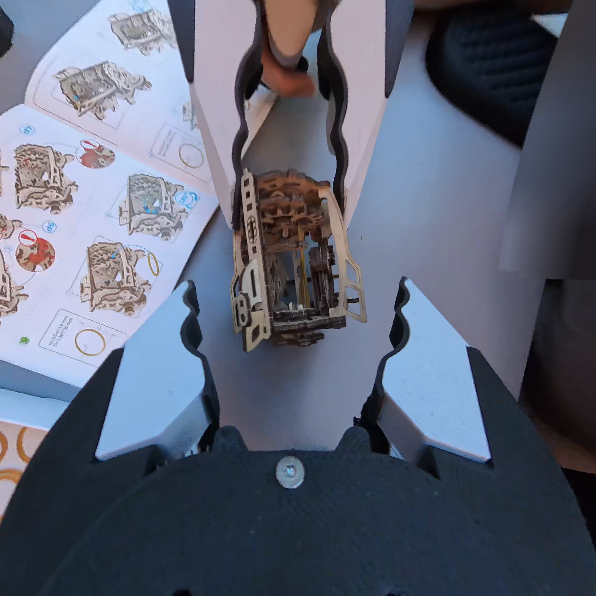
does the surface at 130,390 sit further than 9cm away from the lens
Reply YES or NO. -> NO.
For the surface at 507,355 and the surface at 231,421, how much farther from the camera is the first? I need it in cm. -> ~5.1cm.
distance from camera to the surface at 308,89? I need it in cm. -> ~16.3cm.
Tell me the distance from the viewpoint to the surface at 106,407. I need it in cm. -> ~6.7cm.
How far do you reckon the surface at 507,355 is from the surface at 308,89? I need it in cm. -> ~26.8cm.
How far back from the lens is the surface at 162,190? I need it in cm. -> ~17.7cm.
